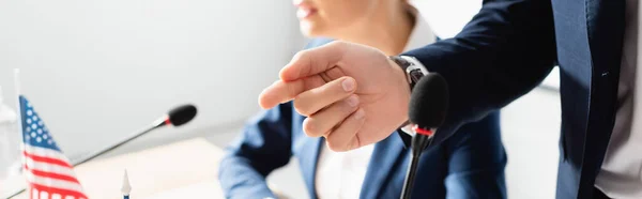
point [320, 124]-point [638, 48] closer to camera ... point [320, 124]
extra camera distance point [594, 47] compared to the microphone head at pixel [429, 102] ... 30.2 centimeters
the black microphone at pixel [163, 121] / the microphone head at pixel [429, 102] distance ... 54.7 centimeters
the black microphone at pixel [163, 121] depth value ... 125.5 centimeters
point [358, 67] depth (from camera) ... 102.2 centimeters
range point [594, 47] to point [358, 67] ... 28.4 centimeters
